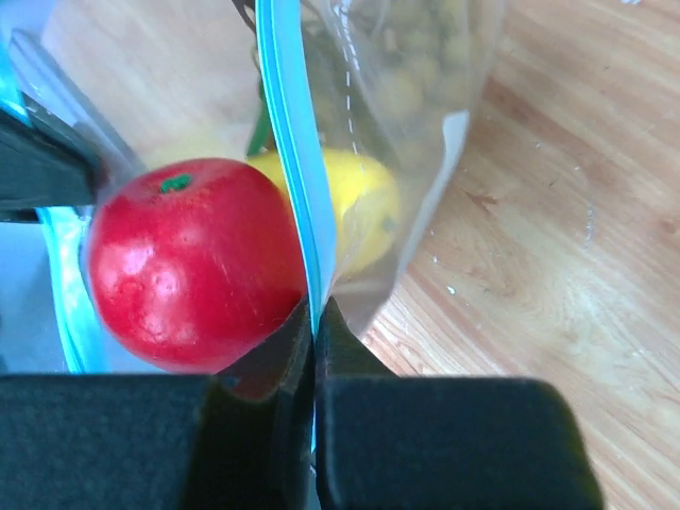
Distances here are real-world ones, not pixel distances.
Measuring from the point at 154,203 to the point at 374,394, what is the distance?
0.116 meters

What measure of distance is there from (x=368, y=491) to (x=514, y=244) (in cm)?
29.5

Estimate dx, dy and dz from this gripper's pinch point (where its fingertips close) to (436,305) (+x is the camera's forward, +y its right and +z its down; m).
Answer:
(0.175, 0.084, 0.022)

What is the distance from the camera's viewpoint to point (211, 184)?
0.132 metres

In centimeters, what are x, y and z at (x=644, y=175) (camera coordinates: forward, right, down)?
(25.8, 19.4, -4.8)

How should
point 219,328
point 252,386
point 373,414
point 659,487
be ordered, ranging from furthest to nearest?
point 659,487
point 219,328
point 252,386
point 373,414

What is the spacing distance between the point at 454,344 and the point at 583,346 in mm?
87

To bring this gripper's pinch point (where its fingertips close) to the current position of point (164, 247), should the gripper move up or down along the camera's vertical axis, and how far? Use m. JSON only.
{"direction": "up", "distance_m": 0.021}

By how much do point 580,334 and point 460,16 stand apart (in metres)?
0.239

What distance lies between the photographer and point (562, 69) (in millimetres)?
275

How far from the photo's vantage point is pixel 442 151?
31.6 cm

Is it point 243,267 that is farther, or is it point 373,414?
point 243,267

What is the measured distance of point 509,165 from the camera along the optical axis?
0.294 m

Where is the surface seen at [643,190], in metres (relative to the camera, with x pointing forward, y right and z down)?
(0.258, 0.194, -0.039)

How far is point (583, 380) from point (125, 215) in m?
0.295

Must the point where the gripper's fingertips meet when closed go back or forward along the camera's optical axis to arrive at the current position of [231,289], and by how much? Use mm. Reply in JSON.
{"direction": "back", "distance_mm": 26}

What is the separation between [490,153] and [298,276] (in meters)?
0.219

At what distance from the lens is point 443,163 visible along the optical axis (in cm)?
31.5

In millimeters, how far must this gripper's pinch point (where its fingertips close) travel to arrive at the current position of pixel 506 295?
199

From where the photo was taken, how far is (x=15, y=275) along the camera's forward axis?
58.6cm

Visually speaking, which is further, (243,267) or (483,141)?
(483,141)

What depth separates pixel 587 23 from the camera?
0.879 feet

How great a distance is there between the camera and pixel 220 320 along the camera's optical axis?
0.124 meters

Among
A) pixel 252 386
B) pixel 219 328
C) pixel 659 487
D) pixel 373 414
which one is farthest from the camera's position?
pixel 659 487

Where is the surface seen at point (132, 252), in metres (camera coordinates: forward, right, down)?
(0.122, -0.061, 0.000)

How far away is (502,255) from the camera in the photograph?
0.983 feet
